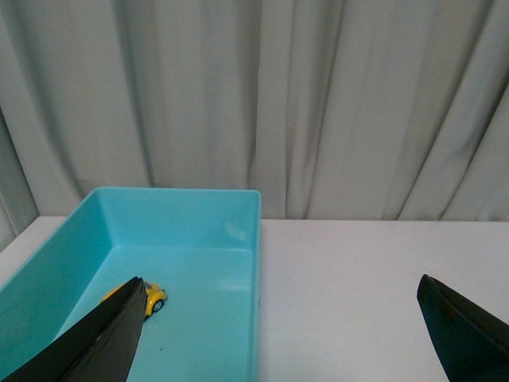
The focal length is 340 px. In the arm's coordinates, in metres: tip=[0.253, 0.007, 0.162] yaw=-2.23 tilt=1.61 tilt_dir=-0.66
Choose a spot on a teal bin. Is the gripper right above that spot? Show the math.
Teal bin: pixel (214, 354)
Where the gripper would land: below the image
Gap right in the image ~ -0.039 m
Gap up in the image ~ 0.166 m
Image right, in the arm's axes = (cos(yaw), sin(yaw)) = (cos(-2.23), sin(-2.23)) = (-0.612, -0.790)
Image up, in the arm's axes = (-sin(yaw), cos(yaw)) = (0.790, -0.612)
Move = gap right * image right + gap up * image up = -0.039 * (-0.612, -0.790) + 0.166 * (0.790, -0.612) = (0.155, -0.071) m
New position = tip + move = (0.253, 0.007) + (0.155, -0.071) = (0.408, -0.064) m
Length of the move = sqrt(0.155**2 + (-0.071)**2) = 0.170 m
Lined up (within 0.02 m)? 0.170 >= 0.02, so no
